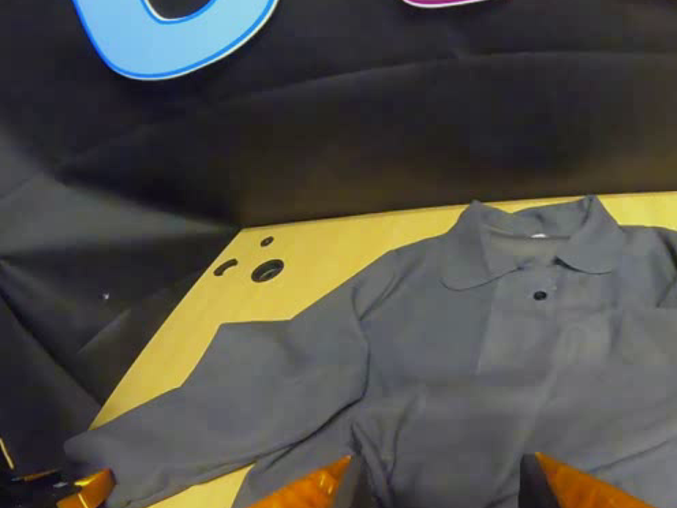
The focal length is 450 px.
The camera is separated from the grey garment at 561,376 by 0.285 metres.
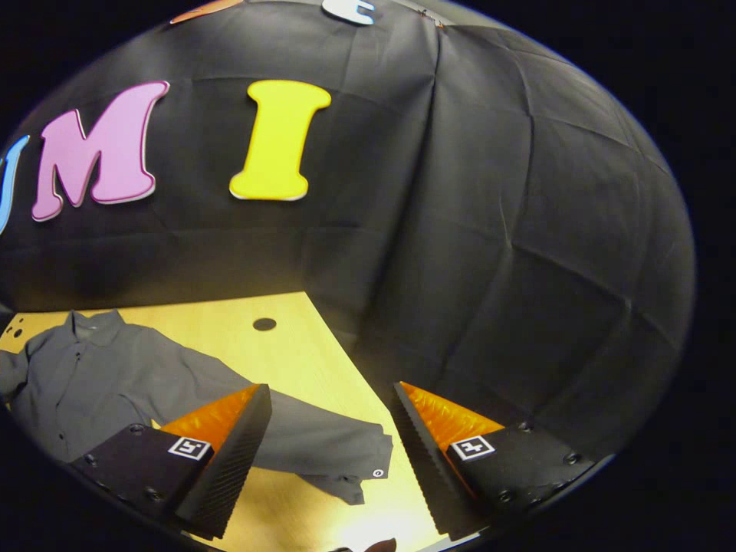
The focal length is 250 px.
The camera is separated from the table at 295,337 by 0.449 metres.
